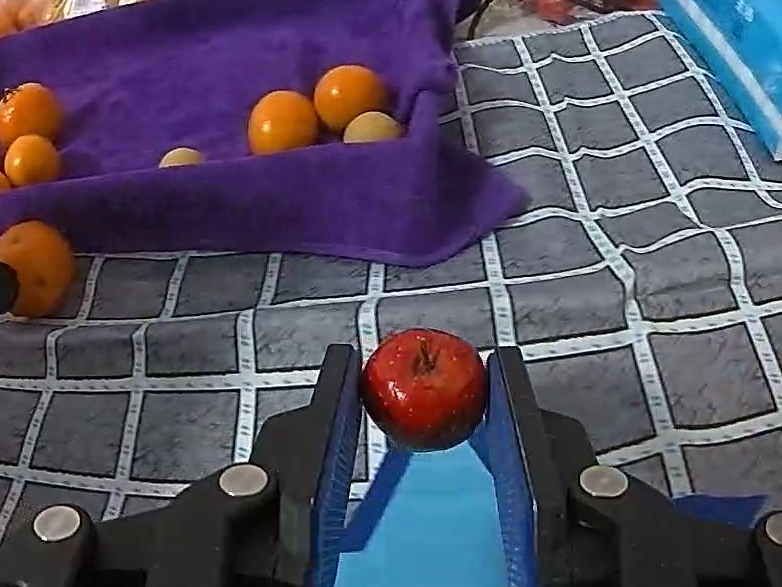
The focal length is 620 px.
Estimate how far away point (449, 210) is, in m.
0.24
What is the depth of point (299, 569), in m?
0.06
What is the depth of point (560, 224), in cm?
24.0
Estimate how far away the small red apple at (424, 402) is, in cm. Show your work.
Real span: about 2.2 cm
Endpoints: (424, 329), (424, 450)
Apparent span = 450 - 329 = 121 px
Distance = focal length * real span / apparent span = 620 * 2.2 / 121 = 11.3 cm
